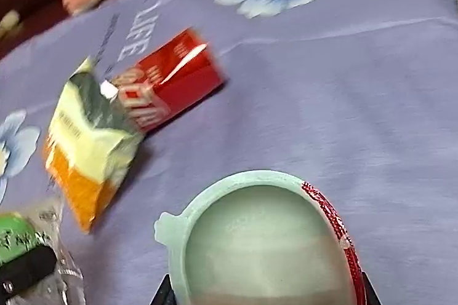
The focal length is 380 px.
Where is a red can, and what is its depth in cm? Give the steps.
Pixel: (180, 74)
Endpoints: (126, 109), (210, 53)
Span in the image = sqrt((210 - 126)^2 + (109 - 53)^2) = 101 px
Actual span ≈ 7.9 cm
Distance = focal length * actual span / span in the image = 380 * 7.9 / 101 = 29.7 cm
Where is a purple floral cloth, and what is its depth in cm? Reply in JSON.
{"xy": [361, 87], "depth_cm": 26.5}
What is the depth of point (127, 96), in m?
0.278
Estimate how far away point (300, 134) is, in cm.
26.1
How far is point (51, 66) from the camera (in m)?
0.467
